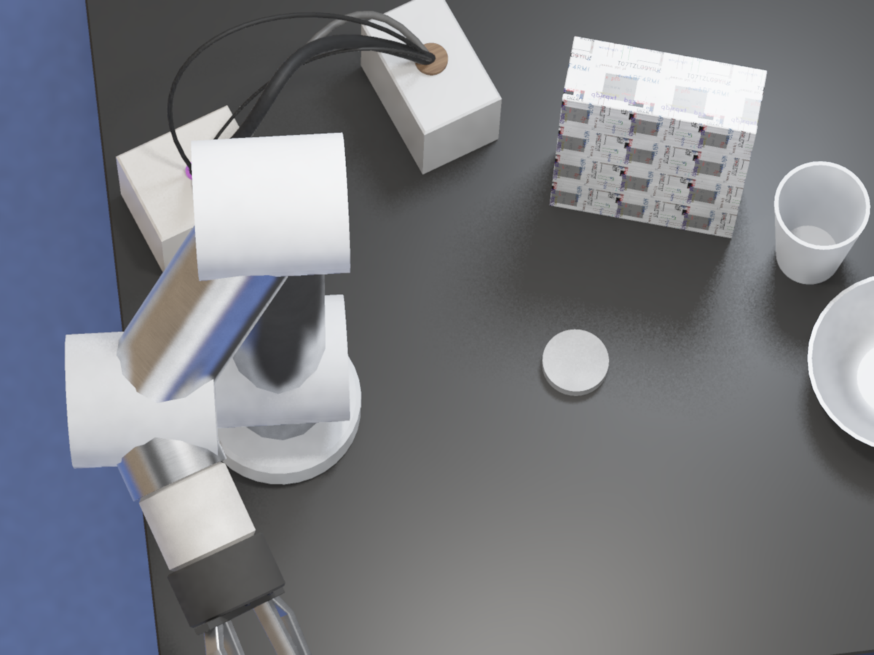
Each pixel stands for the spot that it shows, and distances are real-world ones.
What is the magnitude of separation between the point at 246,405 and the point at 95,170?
1.117m

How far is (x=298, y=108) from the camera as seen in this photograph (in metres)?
3.434

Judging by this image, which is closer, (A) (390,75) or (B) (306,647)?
(B) (306,647)

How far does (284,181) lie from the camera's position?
2878mm

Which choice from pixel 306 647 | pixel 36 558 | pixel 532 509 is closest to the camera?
pixel 306 647

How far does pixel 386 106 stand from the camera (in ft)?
11.240

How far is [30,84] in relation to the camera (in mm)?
4292

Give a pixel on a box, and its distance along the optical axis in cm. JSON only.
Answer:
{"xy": [655, 137], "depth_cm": 323.4}

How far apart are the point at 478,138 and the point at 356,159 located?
108 millimetres

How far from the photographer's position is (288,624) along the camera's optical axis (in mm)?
3086

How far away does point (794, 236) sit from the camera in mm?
3283

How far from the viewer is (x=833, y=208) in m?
3.361

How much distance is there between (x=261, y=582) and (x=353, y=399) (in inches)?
12.69

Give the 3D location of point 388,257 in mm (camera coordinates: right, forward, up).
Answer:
(-42, 3385, 60)

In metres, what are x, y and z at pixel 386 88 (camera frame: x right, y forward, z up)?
(-0.044, 3.392, 0.206)

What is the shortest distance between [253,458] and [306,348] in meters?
0.196

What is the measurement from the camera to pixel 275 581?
3025 mm
